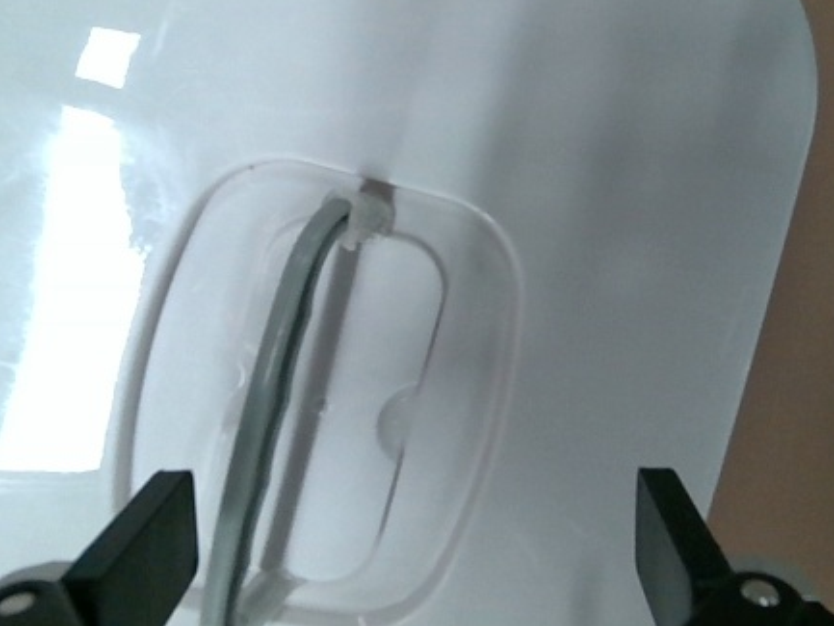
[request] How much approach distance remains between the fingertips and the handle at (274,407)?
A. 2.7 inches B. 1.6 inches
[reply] B
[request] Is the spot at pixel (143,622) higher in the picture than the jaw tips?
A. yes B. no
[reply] B
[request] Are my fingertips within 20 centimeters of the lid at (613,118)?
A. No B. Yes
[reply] B
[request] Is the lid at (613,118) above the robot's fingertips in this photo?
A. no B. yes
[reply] B
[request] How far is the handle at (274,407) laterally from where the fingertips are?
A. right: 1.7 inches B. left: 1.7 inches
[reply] B
